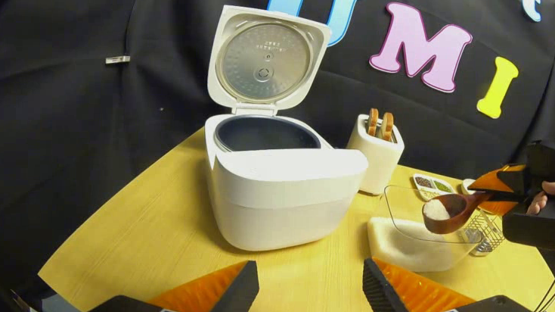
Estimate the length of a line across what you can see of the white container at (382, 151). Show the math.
Physical size ≈ 13.1 cm
Opposite edges: (347, 146), (396, 165)
Apparent size = √((396 - 347)² + (165 - 146)²) = 53 px
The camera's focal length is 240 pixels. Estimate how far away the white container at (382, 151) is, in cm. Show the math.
Distance = focal length × physical size / apparent size = 240 × 13.1 / 53 = 59.3 cm
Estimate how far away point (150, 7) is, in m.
0.560
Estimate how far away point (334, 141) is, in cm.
86.0
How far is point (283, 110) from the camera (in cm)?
81.1
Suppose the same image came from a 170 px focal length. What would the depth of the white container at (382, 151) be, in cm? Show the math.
Distance = focal length × physical size / apparent size = 170 × 13.1 / 53 = 42.0 cm
